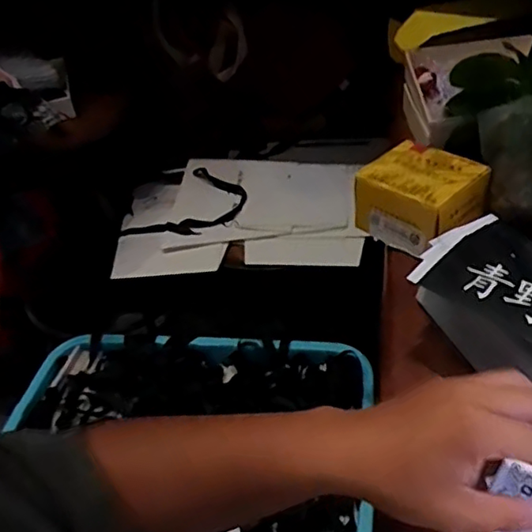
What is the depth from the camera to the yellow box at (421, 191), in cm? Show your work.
Edge pixels: (354, 196), (486, 196)
Real size across the view ≈ 14.8 cm
Size in pixels = 486 − 354 = 132 px
Focal length ≈ 580 px
Distance = focal length × real size / size in pixels = 580 × 14.8 / 132 = 65.0 cm
